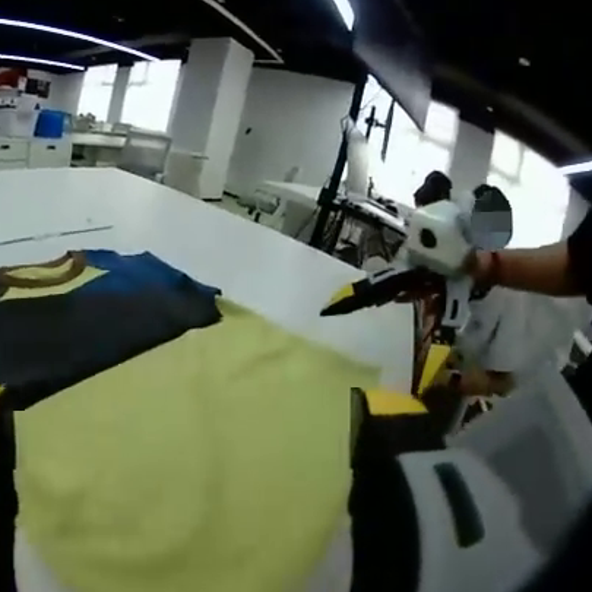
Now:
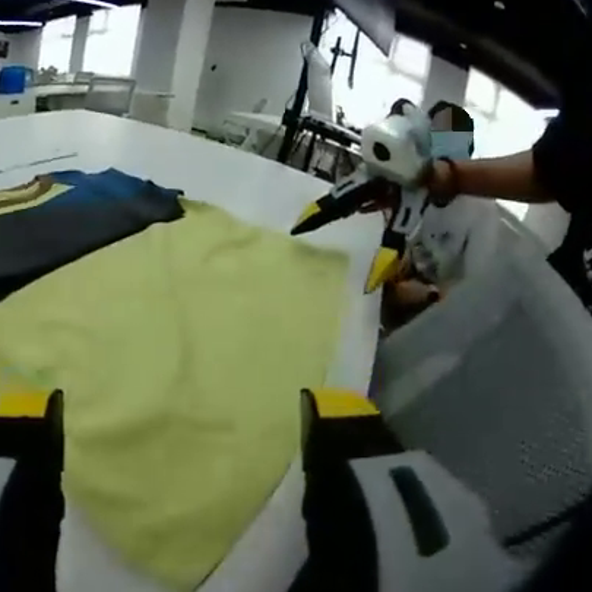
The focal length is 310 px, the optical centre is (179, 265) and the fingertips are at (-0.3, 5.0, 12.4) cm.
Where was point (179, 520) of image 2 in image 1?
out of view
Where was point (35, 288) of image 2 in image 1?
[61, 400]
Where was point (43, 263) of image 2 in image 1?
[70, 371]
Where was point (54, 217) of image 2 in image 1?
[85, 310]
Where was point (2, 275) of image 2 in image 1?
[25, 379]
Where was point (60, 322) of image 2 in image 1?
[85, 444]
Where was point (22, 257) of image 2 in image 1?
[48, 360]
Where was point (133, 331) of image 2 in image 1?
[162, 461]
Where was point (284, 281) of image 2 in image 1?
[316, 403]
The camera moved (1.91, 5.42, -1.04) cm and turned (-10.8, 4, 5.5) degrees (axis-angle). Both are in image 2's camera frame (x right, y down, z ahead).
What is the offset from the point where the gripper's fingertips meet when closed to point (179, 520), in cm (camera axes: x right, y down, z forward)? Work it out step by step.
Match in image 1: out of view, so can't triangulate
Depth ~ 11.2 cm
Right of the camera ~ 0.0 cm
Down from the camera ~ 12.3 cm
Offset = (right, down, depth) - fingertips = (0.0, 12.3, 11.2) - (-0.3, 5.0, 12.4) = (0.3, 7.3, -1.2) cm
Between the fingers? no
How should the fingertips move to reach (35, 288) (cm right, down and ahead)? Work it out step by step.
Match in image 1: (61, 400)
Lens distortion: too large to triangulate
Depth ~ 23.3 cm
Right of the camera ~ -11.7 cm
Down from the camera ~ 1.9 cm
Offset = (right, down, depth) - fingertips = (-11.7, 1.9, 23.3) - (-0.3, 5.0, 12.4) = (-11.4, -3.1, 10.9) cm
Between the fingers? no
